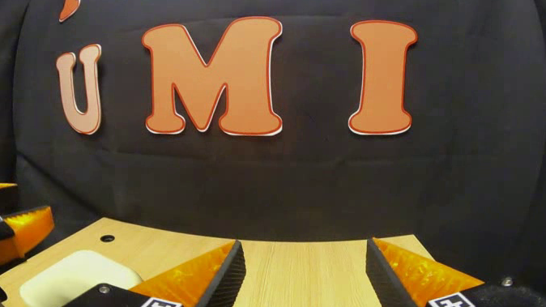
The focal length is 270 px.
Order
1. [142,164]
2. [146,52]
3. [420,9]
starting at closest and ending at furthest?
[420,9]
[146,52]
[142,164]

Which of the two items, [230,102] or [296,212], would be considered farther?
[296,212]

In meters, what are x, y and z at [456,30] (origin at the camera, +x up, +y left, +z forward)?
(0.346, -0.462, 0.465)

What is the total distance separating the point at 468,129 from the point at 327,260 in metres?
0.54

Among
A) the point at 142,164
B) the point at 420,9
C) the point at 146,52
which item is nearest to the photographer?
the point at 420,9

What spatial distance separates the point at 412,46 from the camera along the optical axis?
1.635 ft

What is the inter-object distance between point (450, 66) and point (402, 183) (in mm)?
369

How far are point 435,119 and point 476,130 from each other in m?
0.15

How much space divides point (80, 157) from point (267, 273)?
28.12 inches

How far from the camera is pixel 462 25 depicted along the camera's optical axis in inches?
17.96

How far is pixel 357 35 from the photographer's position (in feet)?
1.66

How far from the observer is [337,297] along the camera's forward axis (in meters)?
0.46

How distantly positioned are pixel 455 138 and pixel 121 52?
0.94 meters

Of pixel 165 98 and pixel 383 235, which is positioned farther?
pixel 383 235

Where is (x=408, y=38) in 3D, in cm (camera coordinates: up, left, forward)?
(30.2, -31.6, 49.2)

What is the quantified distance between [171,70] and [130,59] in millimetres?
143

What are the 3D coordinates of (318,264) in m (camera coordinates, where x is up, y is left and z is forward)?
(-0.316, -0.106, 0.588)

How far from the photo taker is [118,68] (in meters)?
0.58

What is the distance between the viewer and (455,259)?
61.8cm

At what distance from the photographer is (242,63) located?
0.55 meters

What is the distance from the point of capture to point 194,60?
556mm

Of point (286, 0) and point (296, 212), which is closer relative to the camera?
point (286, 0)

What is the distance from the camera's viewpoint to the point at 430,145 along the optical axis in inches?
22.67
